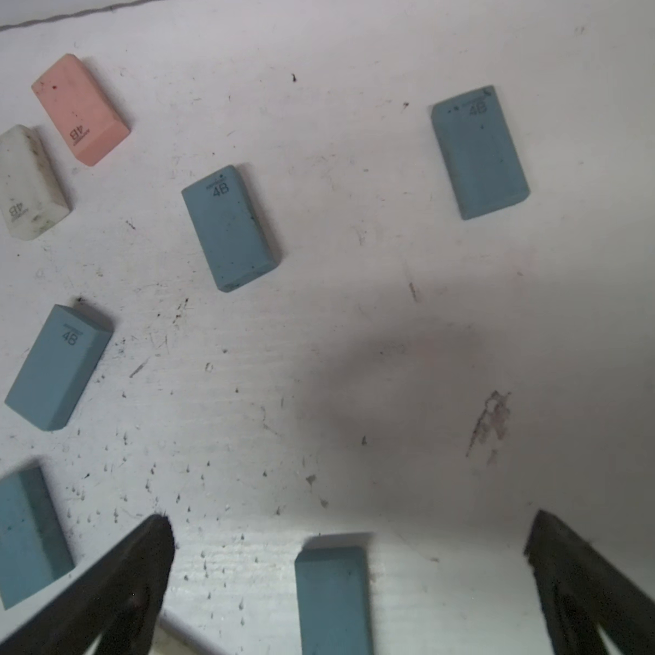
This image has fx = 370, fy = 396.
**Question:** Split the photo with one vertical cut so the pink eraser at pixel (75, 103) and the blue eraser at pixel (475, 142) land in different parts: is the blue eraser at pixel (475, 142) in the left or right part?
**Answer:** Right

**Question:** Which side of the photo is the pink eraser at pixel (75, 103) on, left or right?
**Answer:** Left

